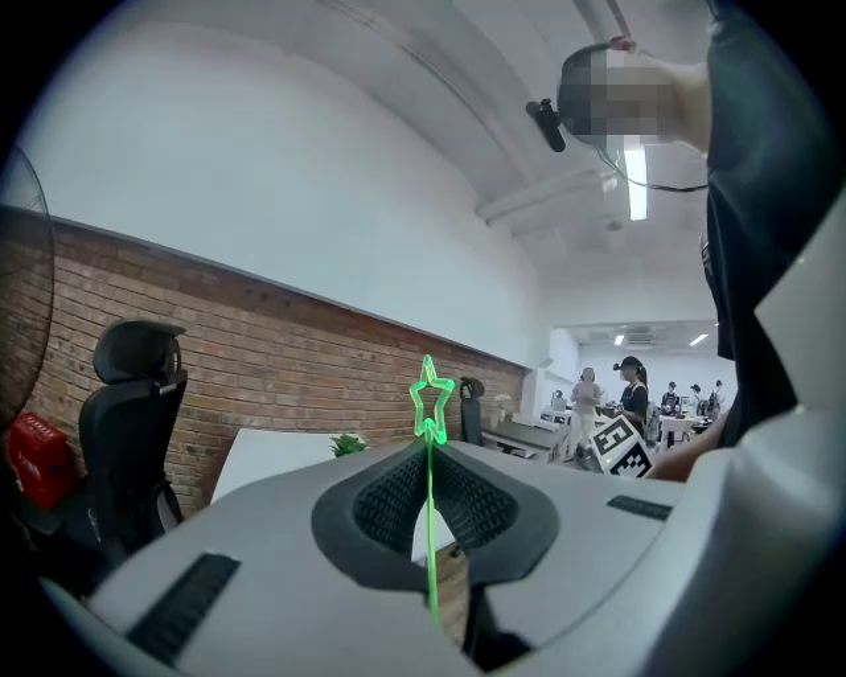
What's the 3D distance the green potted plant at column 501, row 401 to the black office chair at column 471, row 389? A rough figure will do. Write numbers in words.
Thirty inches
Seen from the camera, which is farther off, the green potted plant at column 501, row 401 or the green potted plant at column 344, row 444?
The green potted plant at column 501, row 401
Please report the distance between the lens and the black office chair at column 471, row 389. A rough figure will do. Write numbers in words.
Fifty-six inches
